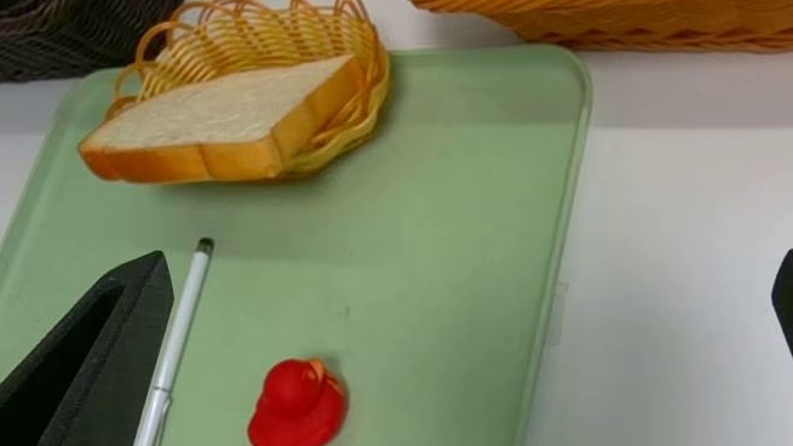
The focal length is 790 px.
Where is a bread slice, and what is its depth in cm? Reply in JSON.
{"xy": [220, 131], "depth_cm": 37.1}
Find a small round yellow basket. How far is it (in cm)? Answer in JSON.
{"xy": [269, 28], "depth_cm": 45.5}
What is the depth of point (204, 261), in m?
0.456
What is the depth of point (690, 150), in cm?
36.7
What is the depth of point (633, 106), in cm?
38.7
